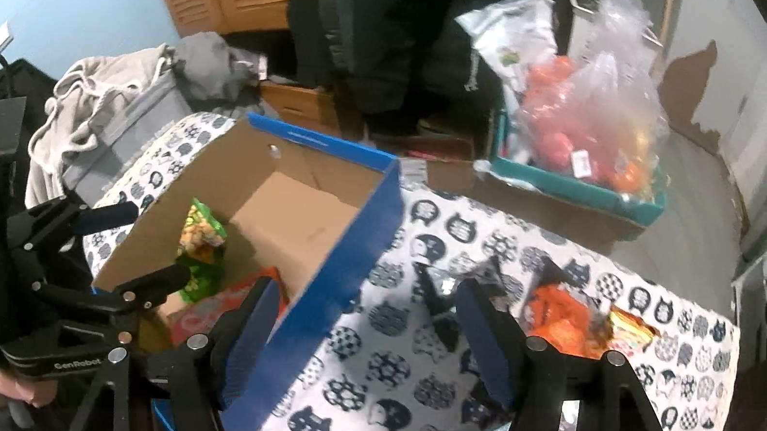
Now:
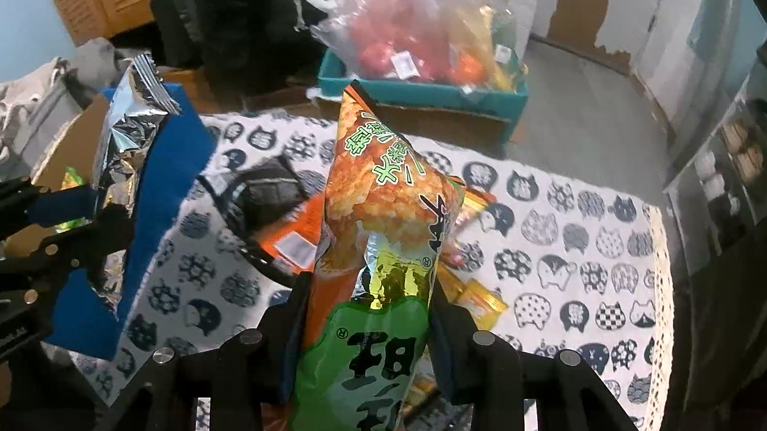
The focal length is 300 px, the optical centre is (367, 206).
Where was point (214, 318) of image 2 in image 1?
[403, 418]
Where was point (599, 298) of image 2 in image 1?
[686, 404]
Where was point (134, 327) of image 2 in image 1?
[298, 418]
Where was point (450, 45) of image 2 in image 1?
[619, 152]
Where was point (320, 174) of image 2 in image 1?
[519, 281]
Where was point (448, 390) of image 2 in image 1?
on the gripper
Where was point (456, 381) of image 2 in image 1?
on the gripper
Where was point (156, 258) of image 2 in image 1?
[330, 345]
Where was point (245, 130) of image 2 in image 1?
[441, 214]
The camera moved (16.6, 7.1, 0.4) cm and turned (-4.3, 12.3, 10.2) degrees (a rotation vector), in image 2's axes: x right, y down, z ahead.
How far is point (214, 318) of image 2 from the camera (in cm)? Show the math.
In image 1: (403, 418)
Lens distortion: too large to triangulate
Depth by eye ≈ 25.0 cm
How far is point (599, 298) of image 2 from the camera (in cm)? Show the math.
In image 1: (686, 404)
Lens distortion: too large to triangulate
Depth by eye ≈ 24.0 cm
